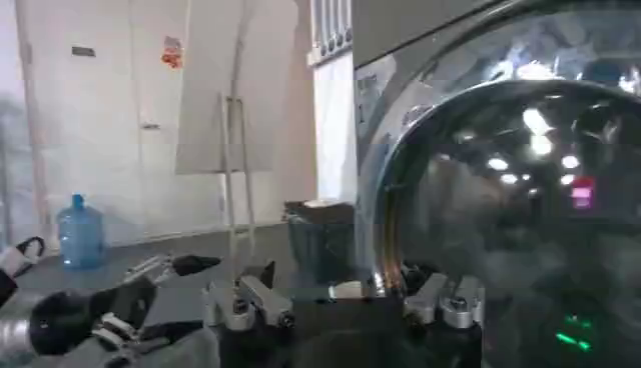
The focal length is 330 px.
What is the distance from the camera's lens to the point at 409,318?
13.6cm
